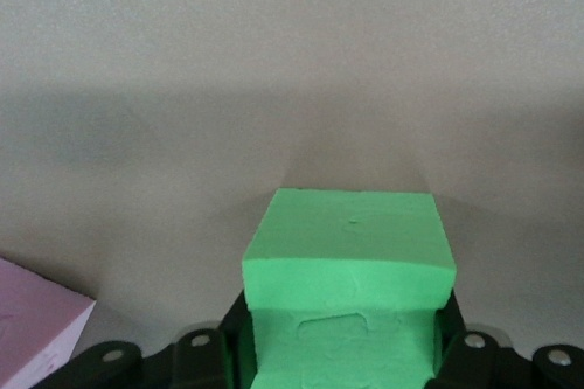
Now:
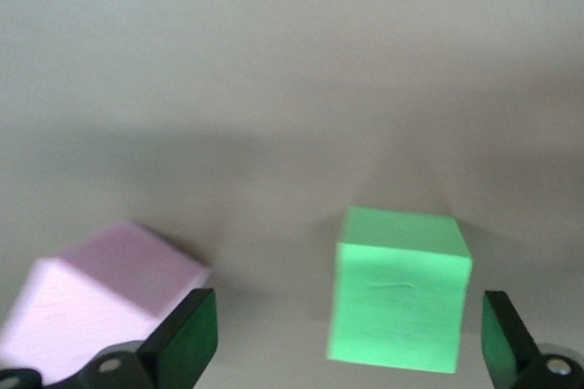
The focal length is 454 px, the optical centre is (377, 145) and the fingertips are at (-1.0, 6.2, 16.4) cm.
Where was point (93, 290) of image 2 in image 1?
out of view
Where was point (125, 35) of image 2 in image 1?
out of view
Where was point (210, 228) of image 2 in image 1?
[85, 242]
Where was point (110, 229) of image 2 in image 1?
out of view
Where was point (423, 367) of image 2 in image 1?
out of view
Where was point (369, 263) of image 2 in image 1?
[298, 286]
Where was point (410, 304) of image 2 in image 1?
[364, 342]
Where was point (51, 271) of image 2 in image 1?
out of view
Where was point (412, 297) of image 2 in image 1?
[367, 332]
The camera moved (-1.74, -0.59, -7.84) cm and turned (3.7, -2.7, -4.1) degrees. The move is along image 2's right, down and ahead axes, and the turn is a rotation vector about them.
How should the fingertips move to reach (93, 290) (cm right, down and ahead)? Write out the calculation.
In image 1: out of view, so can't triangulate
Estimated depth ≈ 20.7 cm
Right of the camera ≈ -13.1 cm
Down from the camera ≈ 6.7 cm
Offset = (right, down, depth) - fingertips = (-13.1, 6.7, 20.7) - (-1.0, 6.2, 16.4) = (-12.1, 0.5, 4.3) cm
Would the fingertips close on that exact spot? no
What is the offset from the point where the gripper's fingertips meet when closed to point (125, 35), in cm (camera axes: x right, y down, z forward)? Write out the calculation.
In image 1: out of view, so can't triangulate
Estimated depth ≈ 25.4 cm
Right of the camera = (x - centre x) · depth / focal length = (125 - 377) · 25.4 / 454 = -14.1 cm
Down from the camera = (y - centre y) · depth / focal length = (35 - 145) · 25.4 / 454 = -6.2 cm
Offset = (right, down, depth) - fingertips = (-14.1, -6.2, 25.4) - (-1.0, 6.2, 16.4) = (-13.1, -12.4, 9.0) cm
Would the fingertips close on that exact spot? no
